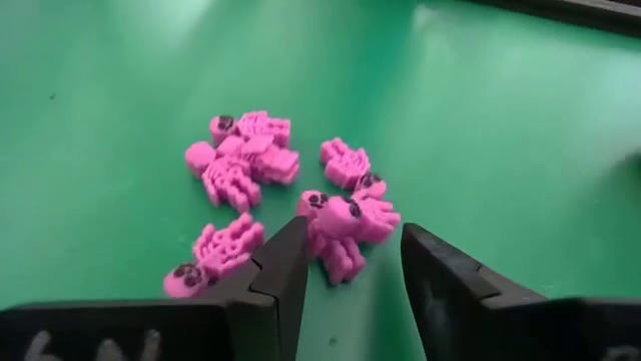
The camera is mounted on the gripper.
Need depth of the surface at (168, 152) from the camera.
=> Roughly 14.3 cm
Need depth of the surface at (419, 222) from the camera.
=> Roughly 13.3 cm
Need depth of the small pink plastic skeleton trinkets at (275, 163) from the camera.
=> Roughly 13.0 cm
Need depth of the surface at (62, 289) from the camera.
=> Roughly 10.2 cm
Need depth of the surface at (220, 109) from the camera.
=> Roughly 16.6 cm
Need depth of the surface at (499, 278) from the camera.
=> Roughly 6.8 cm
